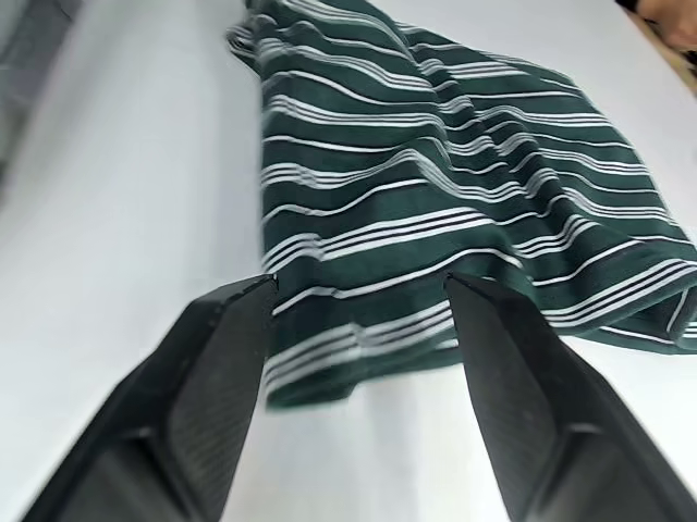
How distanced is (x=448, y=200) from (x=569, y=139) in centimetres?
17.6

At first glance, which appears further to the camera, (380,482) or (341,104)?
(341,104)

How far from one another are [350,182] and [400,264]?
0.051 metres

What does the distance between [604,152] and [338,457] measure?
29.8 cm

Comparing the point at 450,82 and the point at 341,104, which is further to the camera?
the point at 450,82

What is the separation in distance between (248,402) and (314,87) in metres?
0.168

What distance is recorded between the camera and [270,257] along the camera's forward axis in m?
0.138

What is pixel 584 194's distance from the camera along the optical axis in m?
0.231

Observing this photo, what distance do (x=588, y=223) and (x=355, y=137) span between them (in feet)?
0.472

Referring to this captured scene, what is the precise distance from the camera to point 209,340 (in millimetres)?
62

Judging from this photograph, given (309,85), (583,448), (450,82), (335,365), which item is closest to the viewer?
(583,448)

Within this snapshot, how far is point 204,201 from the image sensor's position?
6.67 inches

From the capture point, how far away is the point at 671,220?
9.56 inches

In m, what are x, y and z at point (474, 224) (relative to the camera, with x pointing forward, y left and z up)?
(0.154, -0.057, 0.024)

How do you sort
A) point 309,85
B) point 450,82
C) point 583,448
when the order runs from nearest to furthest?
point 583,448 → point 309,85 → point 450,82

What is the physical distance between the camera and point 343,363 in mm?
123

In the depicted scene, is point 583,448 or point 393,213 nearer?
point 583,448

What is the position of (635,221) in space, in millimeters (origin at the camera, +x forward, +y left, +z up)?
(230, -198, 38)

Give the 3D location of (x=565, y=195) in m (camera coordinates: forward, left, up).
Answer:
(0.206, -0.133, 0.050)

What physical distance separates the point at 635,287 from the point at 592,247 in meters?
0.029

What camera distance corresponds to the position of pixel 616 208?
23.4 cm

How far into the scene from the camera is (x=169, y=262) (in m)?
0.150

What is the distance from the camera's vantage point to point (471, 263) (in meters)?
0.148
